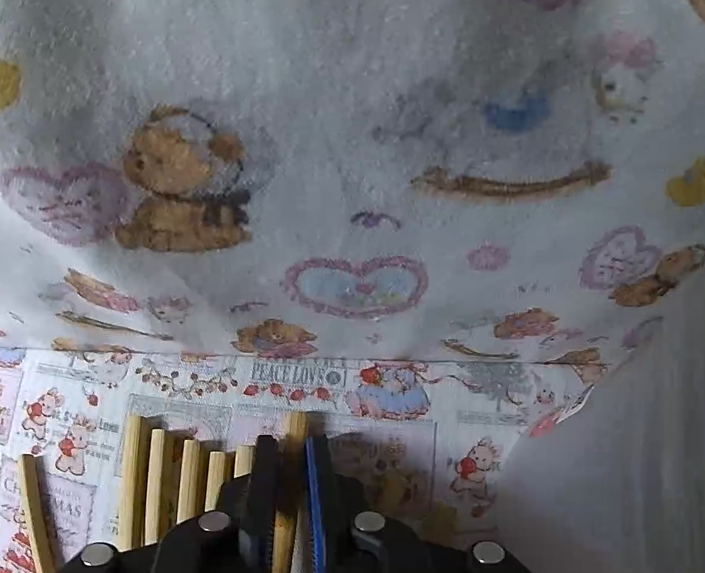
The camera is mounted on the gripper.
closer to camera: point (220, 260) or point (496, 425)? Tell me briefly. I'd say point (220, 260).
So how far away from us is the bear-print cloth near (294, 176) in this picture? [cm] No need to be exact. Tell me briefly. The bear-print cloth near (294, 176) sits about 7 centimetres away.
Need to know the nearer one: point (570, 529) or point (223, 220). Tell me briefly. Point (223, 220) is closer to the camera.
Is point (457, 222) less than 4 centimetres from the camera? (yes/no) No
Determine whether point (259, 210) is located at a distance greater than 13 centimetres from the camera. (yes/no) No
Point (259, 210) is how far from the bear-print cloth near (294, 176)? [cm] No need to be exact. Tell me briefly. Just about 1 centimetre.
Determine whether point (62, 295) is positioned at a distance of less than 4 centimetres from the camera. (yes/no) No
